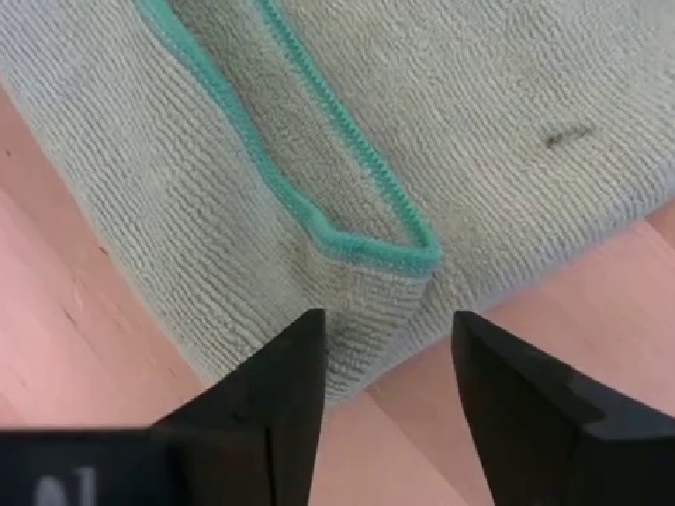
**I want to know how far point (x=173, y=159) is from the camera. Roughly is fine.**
126 mm

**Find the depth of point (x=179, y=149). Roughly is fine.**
126 mm

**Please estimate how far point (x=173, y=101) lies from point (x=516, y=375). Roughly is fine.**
110 mm

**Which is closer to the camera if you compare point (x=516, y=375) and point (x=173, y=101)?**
point (x=516, y=375)

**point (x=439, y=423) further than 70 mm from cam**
yes

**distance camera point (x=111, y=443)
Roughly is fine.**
35 mm

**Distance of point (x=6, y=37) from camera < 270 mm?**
yes

